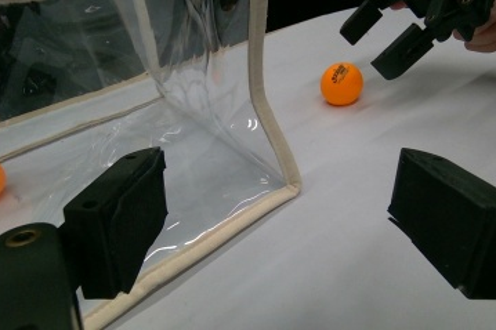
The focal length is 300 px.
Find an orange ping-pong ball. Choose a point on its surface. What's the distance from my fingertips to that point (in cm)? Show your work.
Where the fingertips would meet: pixel (284, 184), depth ≈ 11.4 cm
Orange ping-pong ball: pixel (341, 82), depth ≈ 27.6 cm
Ahead = object depth − fingertip depth = 27.6 − 11.4 = 16.2 cm
Right of the fingertips ≈ 6.7 cm
Down from the fingertips ≈ -8.3 cm
Straight-line distance = √(ahead² + right² + down²) = √(16.2² + 6.7² + (-8.3)²) = 19.4 cm
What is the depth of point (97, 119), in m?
0.341
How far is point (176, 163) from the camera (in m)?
0.251
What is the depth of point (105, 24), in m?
0.389
